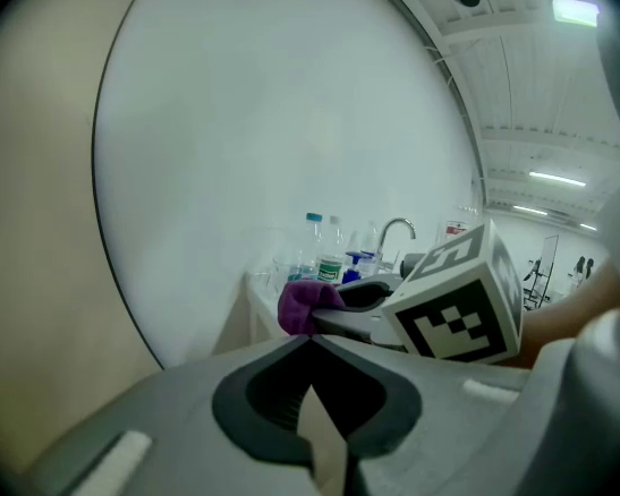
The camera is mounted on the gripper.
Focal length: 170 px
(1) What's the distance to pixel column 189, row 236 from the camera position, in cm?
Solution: 34.9 centimetres.
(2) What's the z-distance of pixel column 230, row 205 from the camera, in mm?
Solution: 389 millimetres.
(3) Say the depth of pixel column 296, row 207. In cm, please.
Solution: 49.2 centimetres.
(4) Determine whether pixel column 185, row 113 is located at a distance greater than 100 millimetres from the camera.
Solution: Yes.
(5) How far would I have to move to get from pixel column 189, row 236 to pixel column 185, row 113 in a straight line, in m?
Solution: 0.286 metres.
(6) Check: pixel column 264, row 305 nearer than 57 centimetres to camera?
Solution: Yes.
